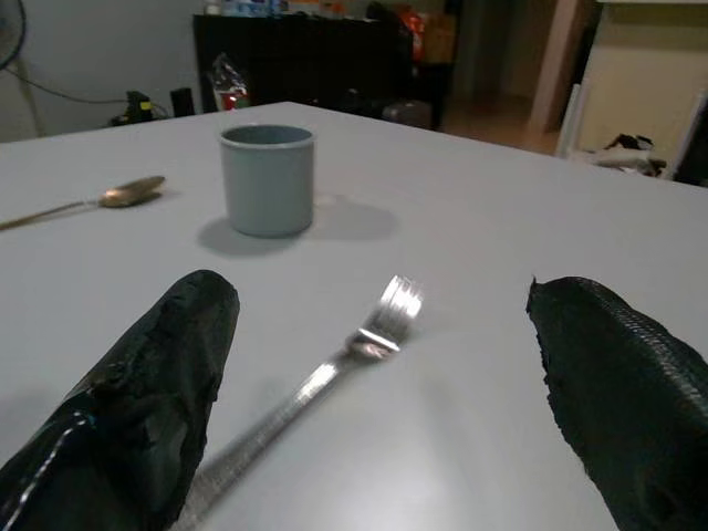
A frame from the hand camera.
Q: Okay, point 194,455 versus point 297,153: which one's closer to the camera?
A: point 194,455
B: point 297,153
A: A
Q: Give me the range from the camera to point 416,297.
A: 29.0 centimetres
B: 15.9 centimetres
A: A
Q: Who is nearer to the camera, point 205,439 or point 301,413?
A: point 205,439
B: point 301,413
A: A
